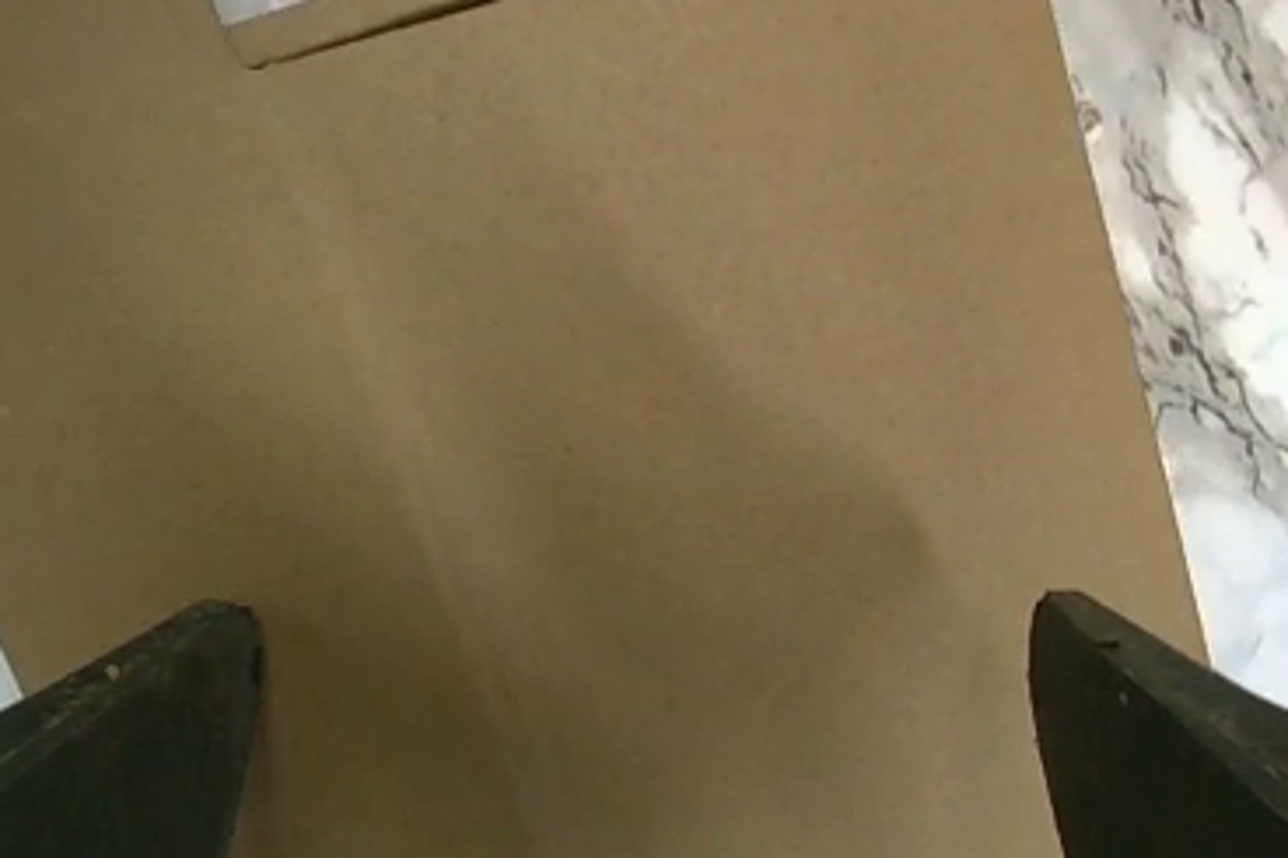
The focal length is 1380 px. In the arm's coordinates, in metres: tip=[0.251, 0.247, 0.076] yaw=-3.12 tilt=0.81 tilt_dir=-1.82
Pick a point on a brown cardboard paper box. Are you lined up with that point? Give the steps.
Brown cardboard paper box: at (593, 313)
Where the gripper would land, going straight down: (620, 609)
Gap right in the image ≈ -0.002 m
Gap up in the image ≈ 0.034 m
Image right, in the arm's axes = (cos(yaw), sin(yaw)) = (cos(-3.12), sin(-3.12)) = (-1.000, -0.022)
Image up, in the arm's axes = (-sin(yaw), cos(yaw)) = (0.022, -1.000)
Move = gap right × image right + gap up × image up = -0.002 × (-1.000, -0.022) + 0.034 × (0.022, -1.000) = (0.003, -0.034) m
New position = tip + move = (0.251, 0.247) + (0.003, -0.034) = (0.254, 0.213) m
Distance to move = √(0.003² + (-0.034)²) = 0.034 m
Lined up (within 0.02 m)? 0.034 ≥ 0.02, so no
